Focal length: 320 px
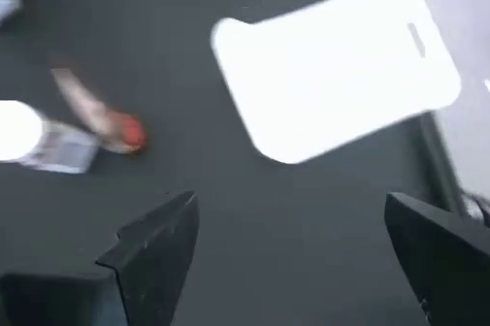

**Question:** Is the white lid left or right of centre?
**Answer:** left

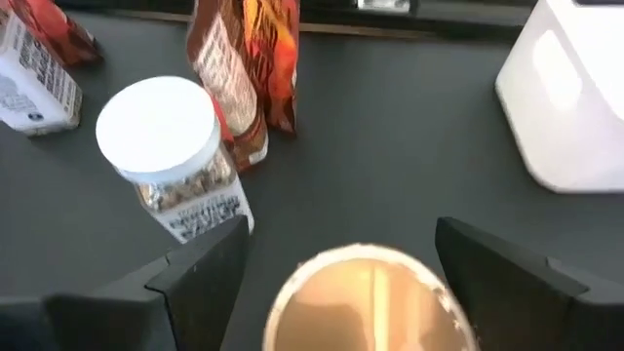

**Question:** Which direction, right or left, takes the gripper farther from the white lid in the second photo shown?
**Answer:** right

